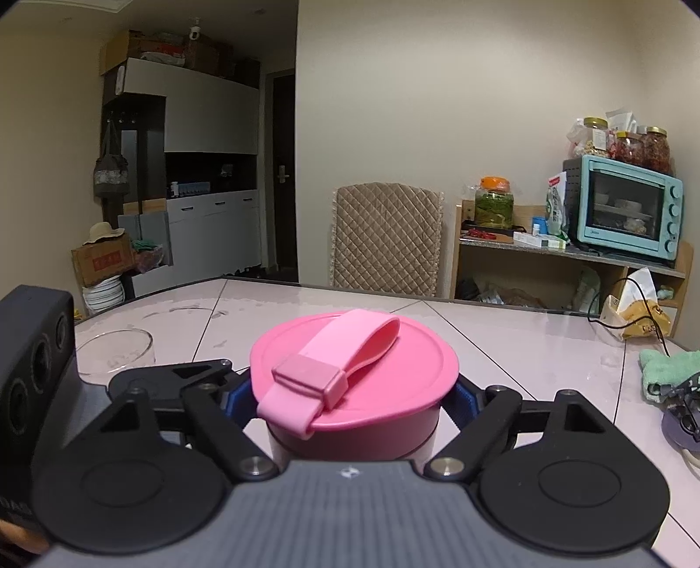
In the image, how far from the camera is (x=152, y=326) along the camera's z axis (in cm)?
46.6

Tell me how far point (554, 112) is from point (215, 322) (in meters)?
1.315

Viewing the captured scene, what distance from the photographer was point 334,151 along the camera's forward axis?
130.1cm

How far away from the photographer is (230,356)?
392 millimetres

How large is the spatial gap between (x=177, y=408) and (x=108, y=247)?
210.2 centimetres

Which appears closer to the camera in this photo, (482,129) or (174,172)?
(482,129)

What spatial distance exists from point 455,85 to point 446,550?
54.12 inches

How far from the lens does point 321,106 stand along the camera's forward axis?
4.110 ft

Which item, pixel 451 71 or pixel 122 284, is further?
pixel 122 284

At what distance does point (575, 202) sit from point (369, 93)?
0.902 m

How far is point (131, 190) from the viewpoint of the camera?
1.916 m

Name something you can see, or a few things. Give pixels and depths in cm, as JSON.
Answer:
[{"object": "table", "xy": [502, 323], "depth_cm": 48.2}]

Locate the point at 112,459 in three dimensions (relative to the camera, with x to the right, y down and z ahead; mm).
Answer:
(-49, 34, 47)

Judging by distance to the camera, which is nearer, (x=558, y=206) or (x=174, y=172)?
(x=558, y=206)

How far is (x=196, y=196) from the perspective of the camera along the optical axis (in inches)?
88.10

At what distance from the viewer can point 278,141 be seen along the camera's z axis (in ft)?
9.322

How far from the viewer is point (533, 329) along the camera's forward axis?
45.5 centimetres

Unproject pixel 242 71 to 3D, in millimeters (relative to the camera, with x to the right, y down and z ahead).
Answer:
(-1056, -2150, 2447)
